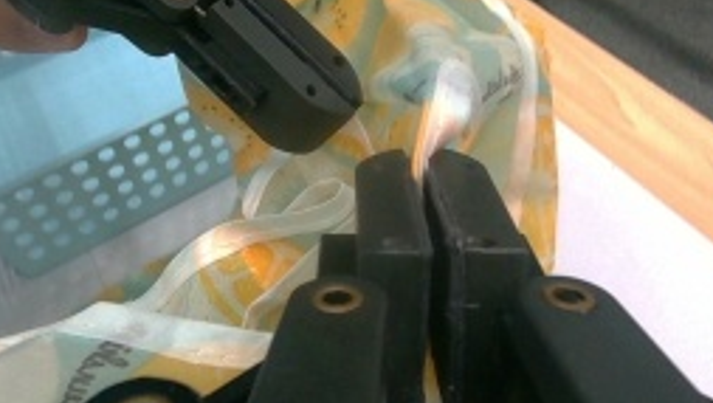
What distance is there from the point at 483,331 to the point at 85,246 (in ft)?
1.124

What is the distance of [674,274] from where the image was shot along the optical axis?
33.5 cm

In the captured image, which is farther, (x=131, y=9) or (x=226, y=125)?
(x=226, y=125)

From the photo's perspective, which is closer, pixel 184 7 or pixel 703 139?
pixel 184 7

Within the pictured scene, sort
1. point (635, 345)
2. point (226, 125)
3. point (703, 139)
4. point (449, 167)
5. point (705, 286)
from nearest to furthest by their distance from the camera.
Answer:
point (635, 345) < point (449, 167) < point (226, 125) < point (705, 286) < point (703, 139)

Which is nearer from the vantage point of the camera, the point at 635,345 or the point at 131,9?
the point at 635,345

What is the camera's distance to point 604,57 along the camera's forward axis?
0.469 meters

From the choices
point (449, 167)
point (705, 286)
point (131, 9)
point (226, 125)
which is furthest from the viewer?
point (705, 286)

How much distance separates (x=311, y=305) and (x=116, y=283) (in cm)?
32.4

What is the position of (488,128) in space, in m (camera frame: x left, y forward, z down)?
(-0.029, 0.135, -0.016)

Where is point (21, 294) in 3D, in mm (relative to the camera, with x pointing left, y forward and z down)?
(196, 361, 54)

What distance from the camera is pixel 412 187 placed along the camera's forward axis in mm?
94

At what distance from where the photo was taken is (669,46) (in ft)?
4.395

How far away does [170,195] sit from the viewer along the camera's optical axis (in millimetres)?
380

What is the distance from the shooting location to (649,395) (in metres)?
0.055

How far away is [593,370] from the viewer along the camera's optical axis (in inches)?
2.29

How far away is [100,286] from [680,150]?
0.381m

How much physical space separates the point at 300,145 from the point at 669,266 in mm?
274

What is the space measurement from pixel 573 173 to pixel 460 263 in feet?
1.062

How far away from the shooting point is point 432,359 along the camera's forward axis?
0.083m

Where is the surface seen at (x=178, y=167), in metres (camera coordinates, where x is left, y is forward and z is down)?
(0.106, 0.366, -0.021)

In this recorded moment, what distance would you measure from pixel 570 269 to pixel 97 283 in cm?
27.1

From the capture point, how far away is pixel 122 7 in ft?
0.423
